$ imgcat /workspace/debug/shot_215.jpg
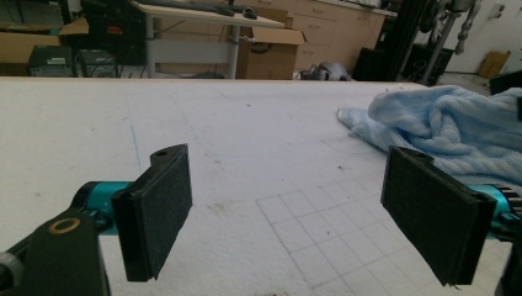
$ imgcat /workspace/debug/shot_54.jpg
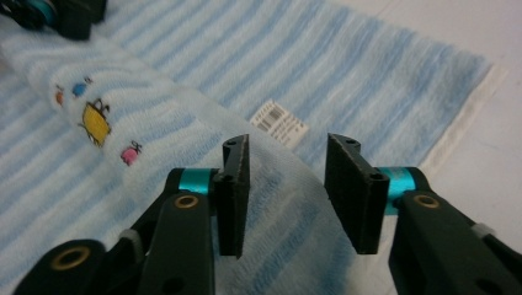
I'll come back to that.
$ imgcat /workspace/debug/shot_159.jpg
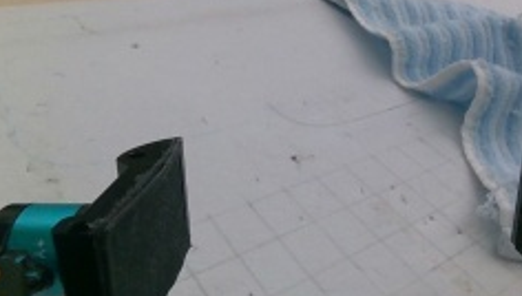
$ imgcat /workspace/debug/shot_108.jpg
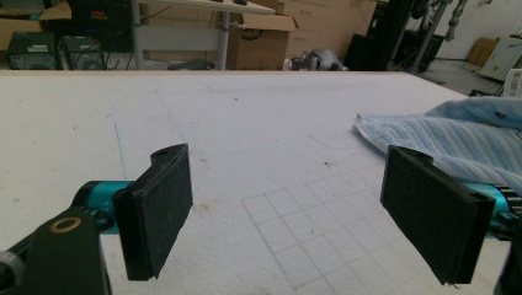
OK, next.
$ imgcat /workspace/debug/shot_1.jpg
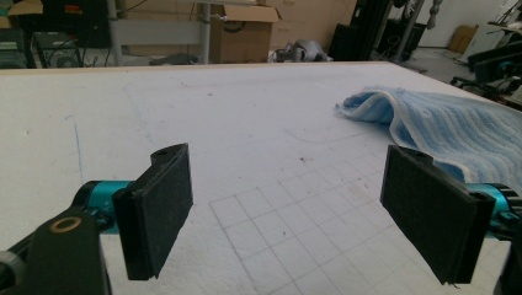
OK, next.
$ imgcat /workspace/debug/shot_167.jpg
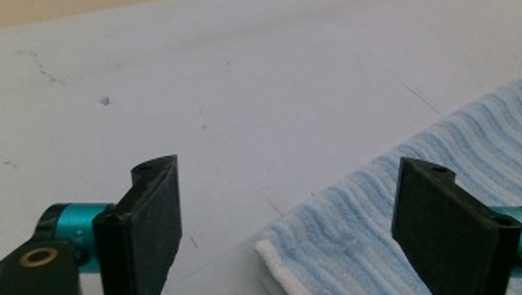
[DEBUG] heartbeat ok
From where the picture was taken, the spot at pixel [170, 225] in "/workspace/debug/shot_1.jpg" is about 3 in away.
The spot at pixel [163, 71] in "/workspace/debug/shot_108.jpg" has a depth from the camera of 16 in.
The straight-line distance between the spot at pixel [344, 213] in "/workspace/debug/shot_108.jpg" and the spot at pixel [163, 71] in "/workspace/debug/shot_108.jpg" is 13 in.
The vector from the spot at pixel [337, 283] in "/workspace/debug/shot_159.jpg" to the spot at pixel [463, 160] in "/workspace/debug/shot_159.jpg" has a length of 5 in.
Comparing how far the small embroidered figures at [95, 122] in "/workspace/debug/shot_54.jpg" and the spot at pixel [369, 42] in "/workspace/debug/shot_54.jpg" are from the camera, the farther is the spot at pixel [369, 42] in "/workspace/debug/shot_54.jpg".
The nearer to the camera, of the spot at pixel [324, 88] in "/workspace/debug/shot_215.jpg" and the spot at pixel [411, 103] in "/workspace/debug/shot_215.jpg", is the spot at pixel [411, 103] in "/workspace/debug/shot_215.jpg".
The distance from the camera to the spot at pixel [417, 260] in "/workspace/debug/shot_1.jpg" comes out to 7 in.
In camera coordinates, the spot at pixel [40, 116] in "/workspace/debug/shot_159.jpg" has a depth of 10 in.
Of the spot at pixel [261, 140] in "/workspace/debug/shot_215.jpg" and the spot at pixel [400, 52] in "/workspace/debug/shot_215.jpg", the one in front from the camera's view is the spot at pixel [261, 140] in "/workspace/debug/shot_215.jpg".
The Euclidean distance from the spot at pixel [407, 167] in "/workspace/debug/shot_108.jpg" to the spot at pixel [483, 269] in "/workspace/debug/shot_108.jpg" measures 6 in.
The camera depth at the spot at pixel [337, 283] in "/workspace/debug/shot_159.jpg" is 7 in.
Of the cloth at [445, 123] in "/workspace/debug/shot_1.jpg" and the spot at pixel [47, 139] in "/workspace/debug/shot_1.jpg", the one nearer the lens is the spot at pixel [47, 139] in "/workspace/debug/shot_1.jpg".
